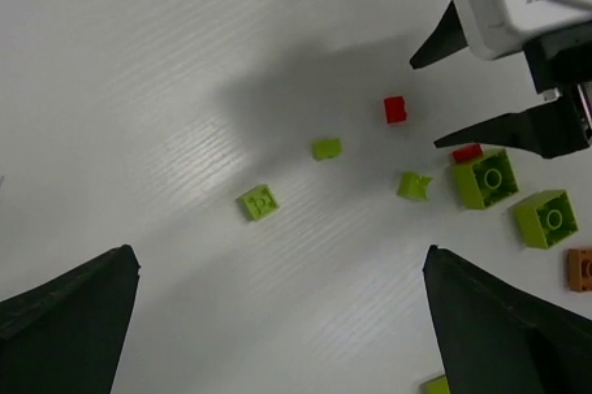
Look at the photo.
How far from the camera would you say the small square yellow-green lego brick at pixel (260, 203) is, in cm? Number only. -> 29.1
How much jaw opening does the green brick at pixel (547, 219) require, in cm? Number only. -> 3.8
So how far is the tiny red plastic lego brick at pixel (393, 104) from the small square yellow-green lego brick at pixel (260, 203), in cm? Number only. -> 10.8
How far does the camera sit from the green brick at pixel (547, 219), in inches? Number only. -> 13.6
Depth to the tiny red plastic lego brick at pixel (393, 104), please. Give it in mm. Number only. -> 325
